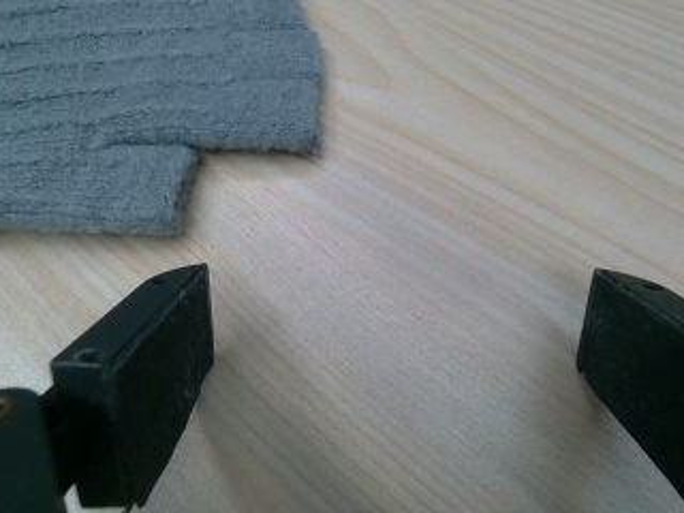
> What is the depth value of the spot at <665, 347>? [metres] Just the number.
0.066
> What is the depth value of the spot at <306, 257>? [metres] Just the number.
0.114
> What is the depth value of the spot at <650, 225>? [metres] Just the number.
0.117
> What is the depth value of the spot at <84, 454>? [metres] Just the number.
0.061
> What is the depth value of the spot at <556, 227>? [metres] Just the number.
0.117
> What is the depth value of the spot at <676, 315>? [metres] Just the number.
0.067
